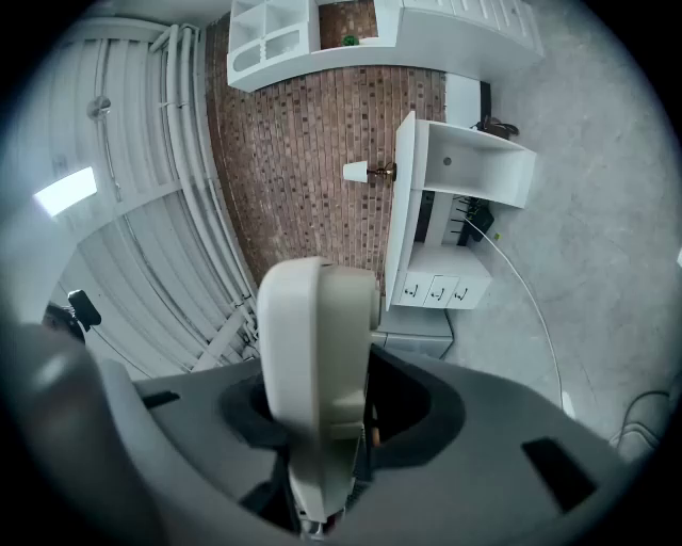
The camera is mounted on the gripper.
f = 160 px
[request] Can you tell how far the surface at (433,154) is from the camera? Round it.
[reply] 0.87 m
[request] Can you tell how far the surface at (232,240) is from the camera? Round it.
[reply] 1.73 m
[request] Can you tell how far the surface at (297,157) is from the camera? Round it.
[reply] 1.15 m
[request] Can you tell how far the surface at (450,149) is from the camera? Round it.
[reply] 0.82 m
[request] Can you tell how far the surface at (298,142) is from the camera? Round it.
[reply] 1.08 m
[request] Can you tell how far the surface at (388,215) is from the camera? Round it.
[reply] 1.31 m
